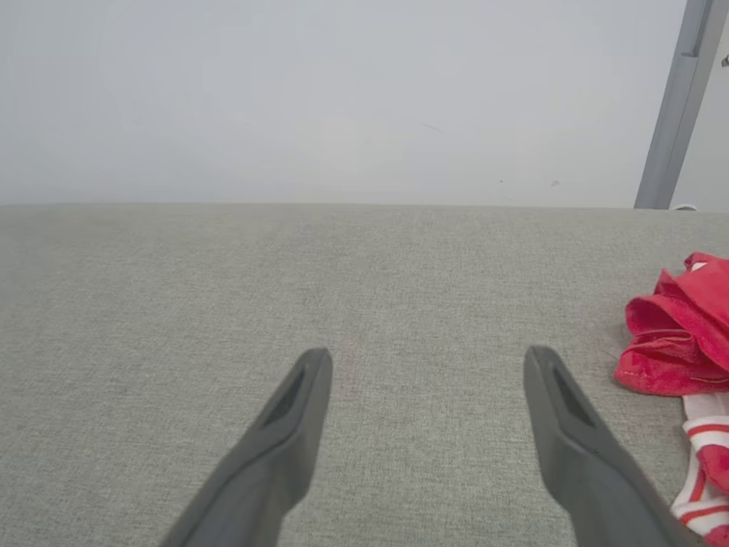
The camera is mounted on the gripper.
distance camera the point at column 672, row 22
About 47.5 centimeters
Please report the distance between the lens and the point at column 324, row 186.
About 63.6 centimeters
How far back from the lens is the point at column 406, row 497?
About 20.0 centimeters
